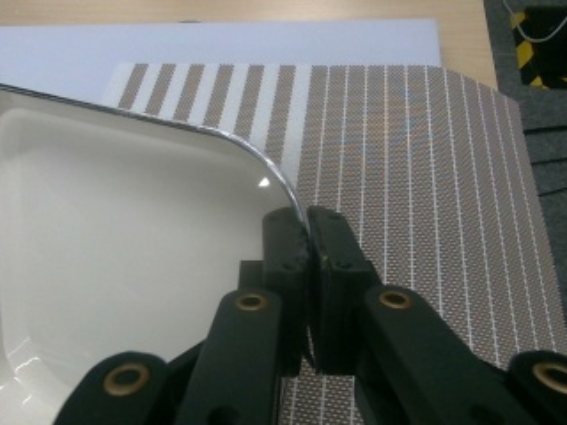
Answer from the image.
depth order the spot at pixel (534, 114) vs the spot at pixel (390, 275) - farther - The spot at pixel (534, 114).
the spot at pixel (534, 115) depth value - 107 cm.
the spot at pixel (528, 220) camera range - 23 cm.
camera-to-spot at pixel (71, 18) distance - 36 cm.
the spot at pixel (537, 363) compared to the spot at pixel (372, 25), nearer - The spot at pixel (537, 363).
